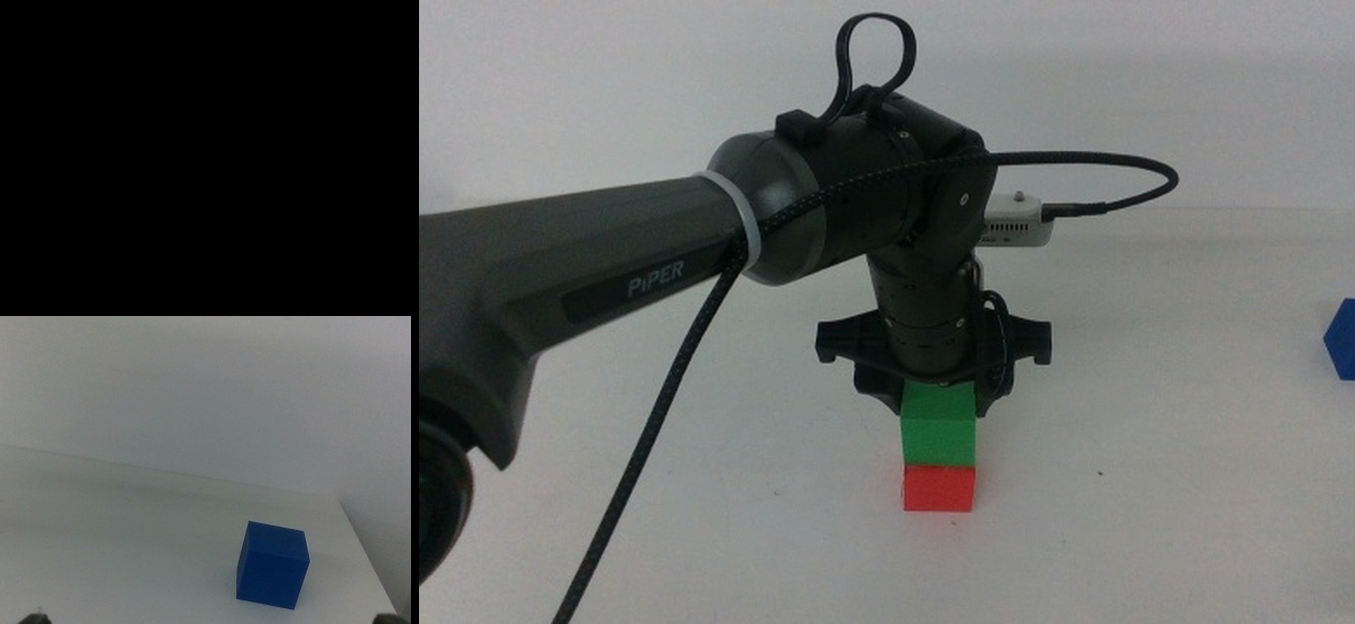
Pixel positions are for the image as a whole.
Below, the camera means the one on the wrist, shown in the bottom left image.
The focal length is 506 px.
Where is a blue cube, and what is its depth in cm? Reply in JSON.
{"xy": [273, 565], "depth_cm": 40.1}
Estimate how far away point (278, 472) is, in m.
0.646
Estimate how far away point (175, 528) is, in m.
0.522
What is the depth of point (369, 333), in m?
0.565
